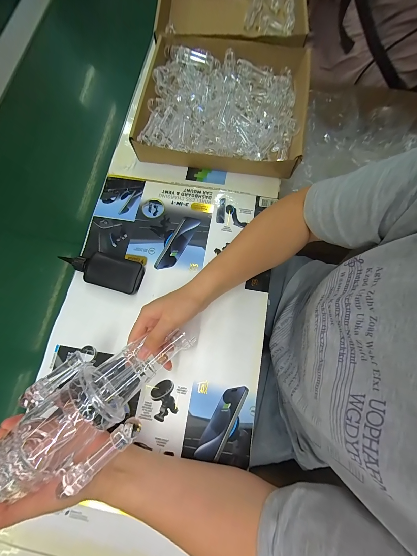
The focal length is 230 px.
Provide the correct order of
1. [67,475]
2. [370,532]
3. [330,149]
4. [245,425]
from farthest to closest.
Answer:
[330,149]
[245,425]
[67,475]
[370,532]

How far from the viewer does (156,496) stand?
0.841ft

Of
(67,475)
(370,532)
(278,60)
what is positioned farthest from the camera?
(278,60)

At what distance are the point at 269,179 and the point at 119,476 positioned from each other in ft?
1.666

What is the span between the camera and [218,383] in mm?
344

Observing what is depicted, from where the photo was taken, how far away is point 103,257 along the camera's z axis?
0.392 m

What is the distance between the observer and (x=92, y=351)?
28.8 cm

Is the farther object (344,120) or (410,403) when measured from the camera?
(344,120)

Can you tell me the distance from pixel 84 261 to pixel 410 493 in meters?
0.457

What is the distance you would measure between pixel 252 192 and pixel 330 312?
0.261 metres

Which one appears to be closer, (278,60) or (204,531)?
(204,531)

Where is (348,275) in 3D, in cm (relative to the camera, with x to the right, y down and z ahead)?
(18.0, -0.3, 28.8)

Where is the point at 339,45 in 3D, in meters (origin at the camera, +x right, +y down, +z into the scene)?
(0.348, -0.615, 0.596)

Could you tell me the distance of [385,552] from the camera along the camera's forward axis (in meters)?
0.173

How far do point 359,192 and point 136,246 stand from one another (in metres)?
0.341

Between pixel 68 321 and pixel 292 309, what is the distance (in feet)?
1.399

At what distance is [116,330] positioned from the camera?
0.374 m

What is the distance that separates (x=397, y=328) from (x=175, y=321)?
23.2 cm

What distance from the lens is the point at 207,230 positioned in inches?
16.21

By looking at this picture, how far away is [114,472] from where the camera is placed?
262mm

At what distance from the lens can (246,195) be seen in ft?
1.412

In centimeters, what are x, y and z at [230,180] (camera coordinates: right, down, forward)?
(4.2, -18.9, 43.4)

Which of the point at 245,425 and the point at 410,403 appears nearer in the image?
the point at 410,403
